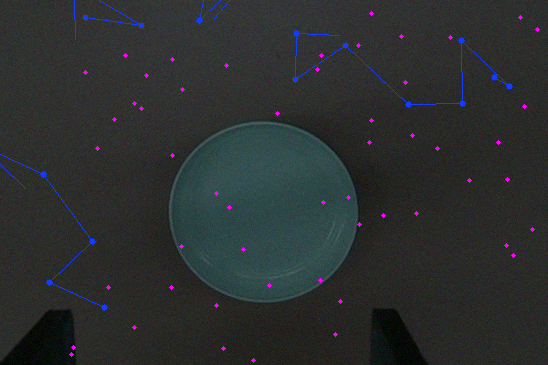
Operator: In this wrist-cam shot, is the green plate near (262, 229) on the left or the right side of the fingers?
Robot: right
